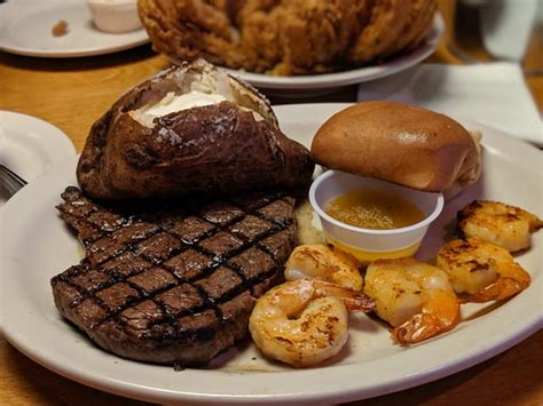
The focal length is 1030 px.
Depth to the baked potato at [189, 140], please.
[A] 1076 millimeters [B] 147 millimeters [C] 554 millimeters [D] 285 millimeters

C

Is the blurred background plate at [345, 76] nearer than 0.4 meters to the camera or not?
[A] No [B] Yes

A

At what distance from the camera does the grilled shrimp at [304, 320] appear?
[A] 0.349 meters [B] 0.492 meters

B

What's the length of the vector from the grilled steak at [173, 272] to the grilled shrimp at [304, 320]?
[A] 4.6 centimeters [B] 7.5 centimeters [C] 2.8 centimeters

B

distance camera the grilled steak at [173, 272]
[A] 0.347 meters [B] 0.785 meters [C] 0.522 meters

C

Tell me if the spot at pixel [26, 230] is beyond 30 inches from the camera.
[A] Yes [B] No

B

